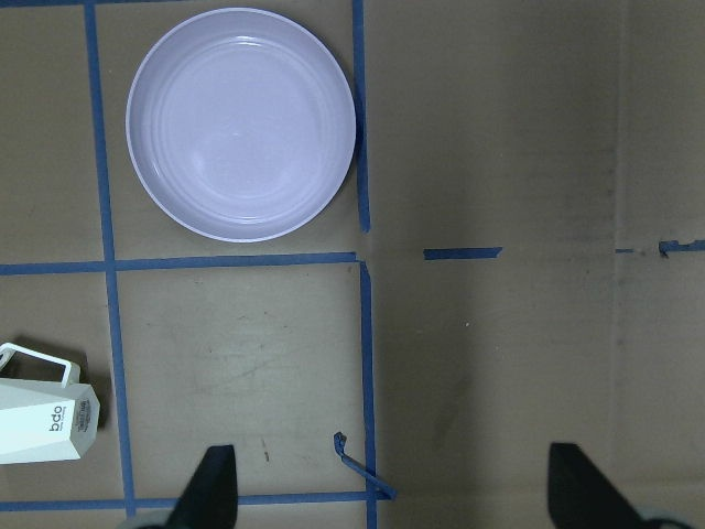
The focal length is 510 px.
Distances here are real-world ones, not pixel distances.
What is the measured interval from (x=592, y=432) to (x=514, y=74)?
13.93 inches

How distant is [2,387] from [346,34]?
1.429 feet

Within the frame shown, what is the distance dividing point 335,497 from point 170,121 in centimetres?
39.3

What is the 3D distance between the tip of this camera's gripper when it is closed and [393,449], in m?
0.37

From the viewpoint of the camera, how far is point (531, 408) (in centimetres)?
50.1

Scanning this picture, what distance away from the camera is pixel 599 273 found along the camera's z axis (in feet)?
1.60

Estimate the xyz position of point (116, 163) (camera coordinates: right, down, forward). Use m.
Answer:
(-0.222, -0.092, 0.470)

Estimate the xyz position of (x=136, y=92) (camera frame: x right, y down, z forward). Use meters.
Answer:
(-0.194, -0.151, 0.447)

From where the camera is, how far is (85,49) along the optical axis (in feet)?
1.50

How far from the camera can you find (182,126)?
18.23 inches

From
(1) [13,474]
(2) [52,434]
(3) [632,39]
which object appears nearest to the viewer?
(2) [52,434]

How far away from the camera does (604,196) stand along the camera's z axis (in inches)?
18.85

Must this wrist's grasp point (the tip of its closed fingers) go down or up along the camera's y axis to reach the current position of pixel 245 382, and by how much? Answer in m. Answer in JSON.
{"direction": "down", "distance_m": 0.057}

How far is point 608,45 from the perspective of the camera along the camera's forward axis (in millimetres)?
464

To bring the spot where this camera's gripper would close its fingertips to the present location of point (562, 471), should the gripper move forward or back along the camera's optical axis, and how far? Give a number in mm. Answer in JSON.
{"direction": "back", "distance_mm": 24}

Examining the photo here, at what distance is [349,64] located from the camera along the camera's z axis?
1.518ft

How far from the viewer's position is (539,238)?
483 millimetres

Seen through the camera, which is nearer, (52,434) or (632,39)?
(52,434)

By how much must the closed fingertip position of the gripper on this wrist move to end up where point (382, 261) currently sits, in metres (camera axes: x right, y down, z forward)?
(0.012, -0.060, 0.323)

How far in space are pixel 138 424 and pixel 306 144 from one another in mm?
317

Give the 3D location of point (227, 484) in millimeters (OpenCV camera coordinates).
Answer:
(-35, 59, 136)

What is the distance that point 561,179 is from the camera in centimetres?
47.7

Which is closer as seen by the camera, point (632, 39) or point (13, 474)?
point (632, 39)

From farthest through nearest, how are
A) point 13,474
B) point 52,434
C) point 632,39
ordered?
1. point 13,474
2. point 632,39
3. point 52,434

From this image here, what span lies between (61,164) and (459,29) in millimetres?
386

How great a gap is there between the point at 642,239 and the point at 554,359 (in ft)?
0.46

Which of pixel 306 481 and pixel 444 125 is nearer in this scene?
pixel 444 125
